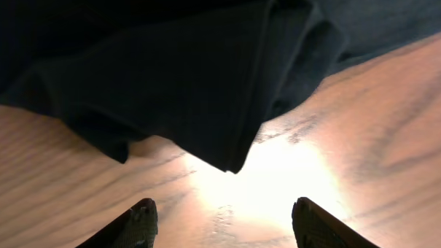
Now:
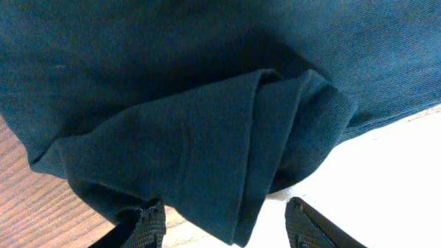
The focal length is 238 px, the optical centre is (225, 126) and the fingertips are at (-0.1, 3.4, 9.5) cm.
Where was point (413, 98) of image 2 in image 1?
[383, 42]
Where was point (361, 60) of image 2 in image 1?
[349, 2]
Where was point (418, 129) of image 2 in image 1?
[383, 70]
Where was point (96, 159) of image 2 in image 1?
[93, 82]
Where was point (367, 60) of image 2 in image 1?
[354, 4]
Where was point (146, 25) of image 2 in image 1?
out of view
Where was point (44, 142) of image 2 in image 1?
[14, 66]
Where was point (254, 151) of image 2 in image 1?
[260, 79]
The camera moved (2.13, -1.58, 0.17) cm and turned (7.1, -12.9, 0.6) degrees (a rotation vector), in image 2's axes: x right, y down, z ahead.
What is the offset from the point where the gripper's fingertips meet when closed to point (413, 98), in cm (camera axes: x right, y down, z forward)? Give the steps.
Same point in image 1: (383, 42)
Lens distortion: small
Corrected for the turn = (383, 42) rotated by (-7.1, 12.9, -0.6) degrees = (465, 58)
Parallax in x = 465 − 413 = 52 px
Pixels from centre = 465 − 225 = 240 px
Depth = (focal length × move right − pixels from centre × move ahead) / parallax = (238 × 2.13 − 240 × 0.17) / 52 = (506.94 − 40.8) / 52 = 466.14 / 52 = 9.0 cm
Right of the camera = (x − centre x) × depth / focal length = (413 − 225) × 9.0 / 238 = 7.1 cm
Down from the camera = (y − centre y) × depth / focal length = (98 − 126) × 9.0 / 238 = -1.1 cm
From the fingertips = (right, down, depth) − fingertips = (7.1, -1.1, 9.0) − (-0.1, 3.4, 9.5) = (7.2, -4.5, -0.5) cm
Between the fingers? no
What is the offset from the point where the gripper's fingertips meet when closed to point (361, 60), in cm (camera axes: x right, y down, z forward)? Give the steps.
Same point in image 1: (349, 2)
Lens distortion: small
Corrected for the turn = (349, 2) rotated by (-7.1, 12.9, -0.6) degrees = (415, 20)
Parallax in x = 415 − 361 = 54 px
Pixels from centre = 415 − 225 = 190 px
Depth = (focal length × move right − pixels from centre × move ahead) / parallax = (238 × 2.13 − 190 × 0.17) / 54 = (506.94 − 32.3) / 54 = 474.64 / 54 = 8.8 cm
Right of the camera = (x − centre x) × depth / focal length = (361 − 225) × 8.8 / 238 = 5.0 cm
Down from the camera = (y − centre y) × depth / focal length = (60 − 126) × 8.8 / 238 = -2.4 cm
From the fingertips = (right, down, depth) − fingertips = (5.0, -2.4, 8.8) − (-0.1, 3.4, 9.5) = (5.1, -5.8, -0.7) cm
Between the fingers? no
